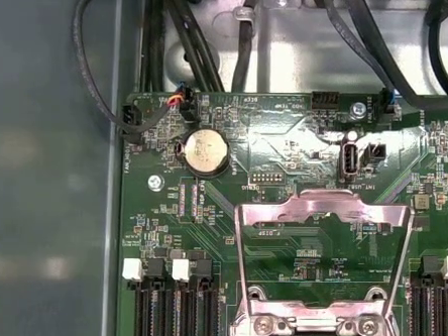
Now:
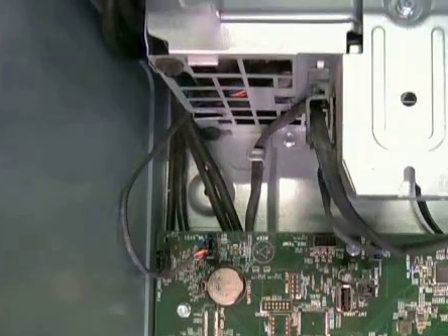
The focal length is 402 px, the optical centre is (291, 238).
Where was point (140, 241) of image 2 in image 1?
[103, 89]
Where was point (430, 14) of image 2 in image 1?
out of view
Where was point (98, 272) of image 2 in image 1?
[37, 69]
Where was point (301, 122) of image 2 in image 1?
out of view
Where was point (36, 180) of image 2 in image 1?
out of view
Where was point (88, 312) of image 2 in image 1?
[18, 103]
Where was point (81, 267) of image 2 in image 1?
[6, 34]
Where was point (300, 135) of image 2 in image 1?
out of view
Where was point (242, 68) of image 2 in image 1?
out of view
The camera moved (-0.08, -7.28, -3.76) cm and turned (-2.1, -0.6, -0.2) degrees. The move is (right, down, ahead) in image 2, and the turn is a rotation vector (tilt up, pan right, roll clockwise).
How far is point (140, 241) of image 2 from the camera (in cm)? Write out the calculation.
Match in image 1: (103, 89)
Lens distortion: small
Without the rotation = (103, 89) rotated by (2.1, 0.6, 0.2) degrees = (106, 72)
Parallax in y = 72 - 241 = -169 px
Pixels from centre = 72 - 238 = -166 px
Depth = (focal length * move down - pixels from centre * move ahead) / parallax = (402 * (-7.28) - (-166) * (-3.76)) / (-169) = (-2926.56 - 624.16) / (-169) = -3550.72 / (-169) = 21.0 cm
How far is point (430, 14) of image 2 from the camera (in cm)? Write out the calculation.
Match in image 1: out of view, so can't triangulate
Depth by eye ≈ 14.6 cm
